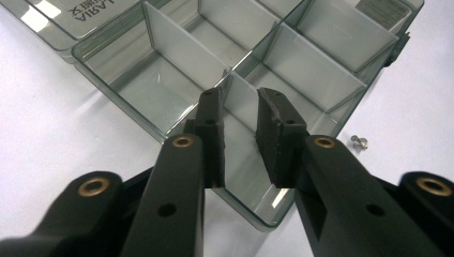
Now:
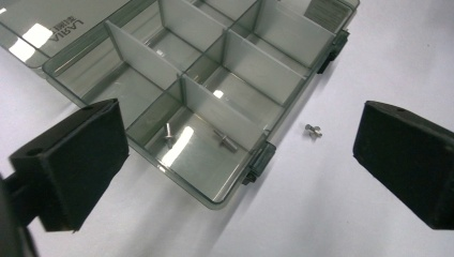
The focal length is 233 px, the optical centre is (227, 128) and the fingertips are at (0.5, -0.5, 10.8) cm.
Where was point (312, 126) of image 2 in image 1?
[359, 138]
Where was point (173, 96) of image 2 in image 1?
[219, 94]
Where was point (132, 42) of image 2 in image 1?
[172, 28]
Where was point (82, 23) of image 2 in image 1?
[113, 2]
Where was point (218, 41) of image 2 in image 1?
[269, 35]
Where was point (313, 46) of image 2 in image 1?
[365, 49]
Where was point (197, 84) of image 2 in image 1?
[247, 83]
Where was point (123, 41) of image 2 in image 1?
[161, 26]
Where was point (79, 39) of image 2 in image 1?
[114, 20]
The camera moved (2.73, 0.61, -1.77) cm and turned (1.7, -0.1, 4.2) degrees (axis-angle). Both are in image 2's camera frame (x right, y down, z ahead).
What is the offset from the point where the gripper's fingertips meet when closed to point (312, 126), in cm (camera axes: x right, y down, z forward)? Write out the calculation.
In image 1: (359, 138)
Lens distortion: small
With the camera's turn undone = (359, 138) rotated by (-1.7, 0.1, -4.2) degrees = (360, 135)
Shift in x = 360 - 312 = 48 px
Pixels from centre = 360 - 227 = 133 px
Depth = (focal length · move right - pixels from centre · move ahead) / shift = (233 · 2.73 - 133 · (-1.77)) / 48 = (636.09 - (-235.41)) / 48 = 871.5 / 48 = 18.2 cm
Right of the camera = (x - centre x) · depth / focal length = (312 - 227) · 18.2 / 233 = 6.6 cm
Down from the camera = (y - centre y) · depth / focal length = (126 - 128) · 18.2 / 233 = -0.2 cm
Offset = (right, down, depth) - fingertips = (6.6, -0.2, 18.2) - (0.5, -0.5, 10.8) = (6.1, 0.3, 7.4) cm
If I closed now, would that point be between the fingertips? no
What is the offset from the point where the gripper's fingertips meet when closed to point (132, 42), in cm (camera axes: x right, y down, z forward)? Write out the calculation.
In image 1: (172, 28)
Lens distortion: small
With the camera's turn undone = (172, 28) rotated by (-1.7, 0.1, -4.2) degrees = (166, 40)
Shift in x = 166 - 132 = 34 px
Pixels from centre = 166 - 227 = -61 px
Depth = (focal length · move right - pixels from centre · move ahead) / shift = (233 · 2.73 - (-61) · (-1.77)) / 34 = (636.09 - 107.97) / 34 = 528.12 / 34 = 15.5 cm
Right of the camera = (x - centre x) · depth / focal length = (132 - 227) · 15.5 / 233 = -6.3 cm
Down from the camera = (y - centre y) · depth / focal length = (42 - 128) · 15.5 / 233 = -5.7 cm
Offset = (right, down, depth) - fingertips = (-6.3, -5.7, 15.5) - (0.5, -0.5, 10.8) = (-6.8, -5.2, 4.7) cm
If I closed now, would that point be between the fingertips? no
